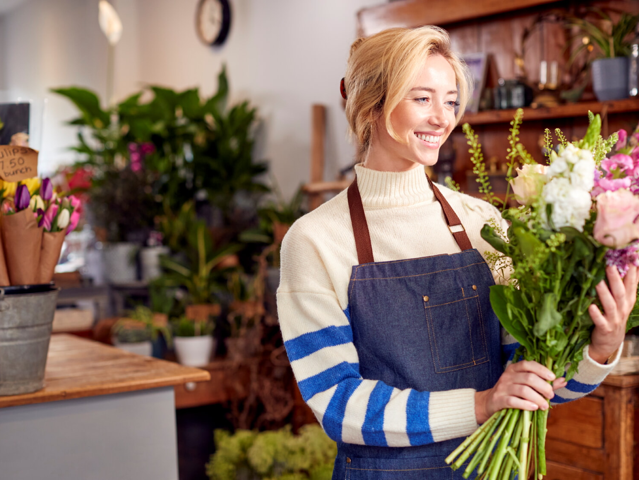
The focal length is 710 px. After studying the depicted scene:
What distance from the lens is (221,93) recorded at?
4727 millimetres

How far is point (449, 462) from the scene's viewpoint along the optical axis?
1216mm

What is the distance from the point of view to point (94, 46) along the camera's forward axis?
698cm

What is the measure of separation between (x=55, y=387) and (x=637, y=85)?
2083 millimetres

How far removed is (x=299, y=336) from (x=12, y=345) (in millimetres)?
822

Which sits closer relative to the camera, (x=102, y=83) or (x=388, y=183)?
(x=388, y=183)

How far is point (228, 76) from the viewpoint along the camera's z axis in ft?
16.3

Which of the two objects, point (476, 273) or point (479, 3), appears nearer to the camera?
point (476, 273)

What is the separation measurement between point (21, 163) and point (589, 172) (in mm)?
1389

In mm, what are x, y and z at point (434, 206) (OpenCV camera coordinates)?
(239, -69, 1467)

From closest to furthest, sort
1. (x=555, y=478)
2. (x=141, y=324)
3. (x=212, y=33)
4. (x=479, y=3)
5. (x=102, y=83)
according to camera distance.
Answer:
(x=555, y=478) → (x=479, y=3) → (x=141, y=324) → (x=212, y=33) → (x=102, y=83)

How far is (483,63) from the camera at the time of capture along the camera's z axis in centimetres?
299

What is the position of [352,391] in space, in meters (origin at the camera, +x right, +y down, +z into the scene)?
(0.06, 0.27, 1.25)

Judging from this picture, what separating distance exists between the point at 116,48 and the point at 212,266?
3.09 m

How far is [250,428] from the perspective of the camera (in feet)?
11.8

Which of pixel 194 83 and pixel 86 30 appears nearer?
pixel 194 83

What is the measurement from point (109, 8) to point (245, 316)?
2.97 m

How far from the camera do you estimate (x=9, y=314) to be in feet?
5.64

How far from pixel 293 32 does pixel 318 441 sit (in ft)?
8.20

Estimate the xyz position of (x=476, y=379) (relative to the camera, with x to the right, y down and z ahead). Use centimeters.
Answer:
(31, 27, 137)

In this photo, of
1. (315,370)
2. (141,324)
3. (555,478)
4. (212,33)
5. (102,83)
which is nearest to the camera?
(315,370)

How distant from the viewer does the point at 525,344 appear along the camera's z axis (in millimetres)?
1143

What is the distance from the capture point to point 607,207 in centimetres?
98
